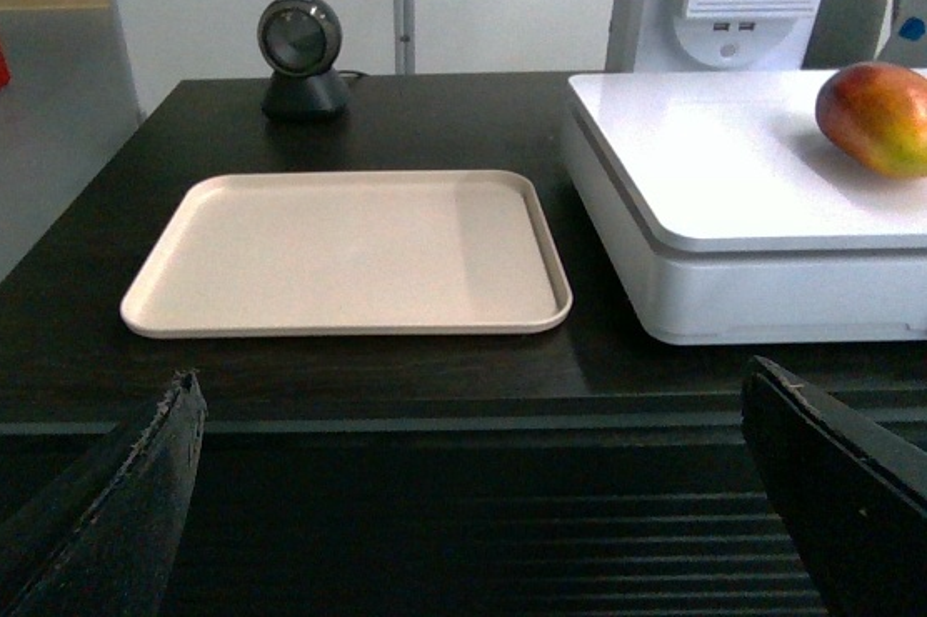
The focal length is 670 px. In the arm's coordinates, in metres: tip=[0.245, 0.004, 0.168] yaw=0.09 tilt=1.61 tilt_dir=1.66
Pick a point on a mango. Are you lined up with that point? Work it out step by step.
Mango: pixel (872, 100)
Where the gripper would land if lowered straight down: below the picture
Offset right in the picture ≈ 0.273 m
Offset up in the picture ≈ 0.315 m
Picture right, in the arm's axes = (cos(yaw), sin(yaw)) = (cos(0.09), sin(0.09)) = (0.996, 0.090)
Picture up, in the arm's axes = (-sin(yaw), cos(yaw)) = (-0.090, 0.996)
Move = offset right × picture right + offset up × picture up = 0.273 × (0.996, 0.090) + 0.315 × (-0.090, 0.996) = (0.244, 0.338) m
Target = tip + move = (0.245, 0.004) + (0.244, 0.338) = (0.489, 0.342) m
Length of the move = √(0.244² + 0.338²) = 0.417 m
Lined up (within 0.02 m)? 0.417 ≥ 0.02, so no
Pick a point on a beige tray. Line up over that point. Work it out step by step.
Beige tray: pixel (305, 254)
Where the gripper would land if lowered straight down: below the picture
Offset right in the picture ≈ -0.089 m
Offset up in the picture ≈ 0.365 m
Picture right, in the arm's axes = (cos(yaw), sin(yaw)) = (cos(0.09), sin(0.09)) = (0.996, 0.090)
Picture up, in the arm's axes = (-sin(yaw), cos(yaw)) = (-0.090, 0.996)
Move = offset right × picture right + offset up × picture up = -0.089 × (0.996, 0.090) + 0.365 × (-0.090, 0.996) = (-0.121, 0.356) m
Target = tip + move = (0.245, 0.004) + (-0.121, 0.356) = (0.124, 0.360) m
Length of the move = √((-0.121)² + 0.356²) = 0.376 m
Lined up before the move (within 0.02 m)? 0.376 ≥ 0.02, so no
